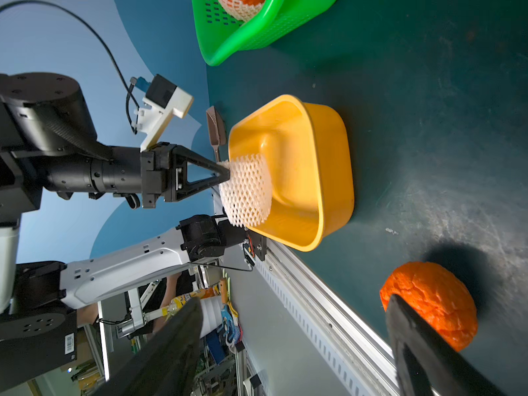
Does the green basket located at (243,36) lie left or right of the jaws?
Left.
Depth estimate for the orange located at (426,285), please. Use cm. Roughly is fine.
About 16 cm.
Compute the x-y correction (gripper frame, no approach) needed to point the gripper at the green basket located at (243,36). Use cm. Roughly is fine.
Left 5 cm, then up 11 cm.
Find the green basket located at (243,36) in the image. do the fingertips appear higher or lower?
Lower.
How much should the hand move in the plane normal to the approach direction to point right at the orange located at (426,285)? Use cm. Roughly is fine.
Right 10 cm, then down 5 cm.
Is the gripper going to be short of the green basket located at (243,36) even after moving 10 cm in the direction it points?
Yes.
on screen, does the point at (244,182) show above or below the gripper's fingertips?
Above.
